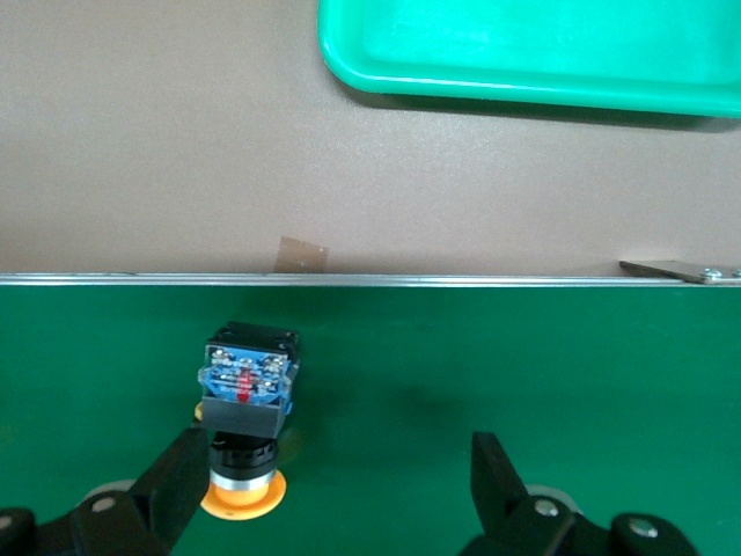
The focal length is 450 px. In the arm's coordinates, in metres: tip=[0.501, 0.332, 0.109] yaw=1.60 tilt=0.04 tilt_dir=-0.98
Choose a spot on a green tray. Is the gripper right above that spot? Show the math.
Green tray: pixel (631, 55)
Where the gripper would land: (352, 394)
Error right in the picture ≈ 0.152 m
Error up in the picture ≈ 0.169 m
Picture right, in the arm's axes = (cos(yaw), sin(yaw)) = (cos(1.60), sin(1.60)) = (-0.029, 1.000)
Picture up, in the arm's axes = (-sin(yaw), cos(yaw)) = (-1.000, -0.029)
Move = error right * picture right + error up * picture up = 0.152 * (-0.029, 1.000) + 0.169 * (-1.000, -0.029) = (-0.173, 0.147) m
Target = tip + move = (0.501, 0.332) + (-0.173, 0.147) = (0.328, 0.479) m
Length of the move = sqrt((-0.173)^2 + 0.147^2) = 0.227 m
Lined up (within 0.02 m)? 0.227 >= 0.02, so no
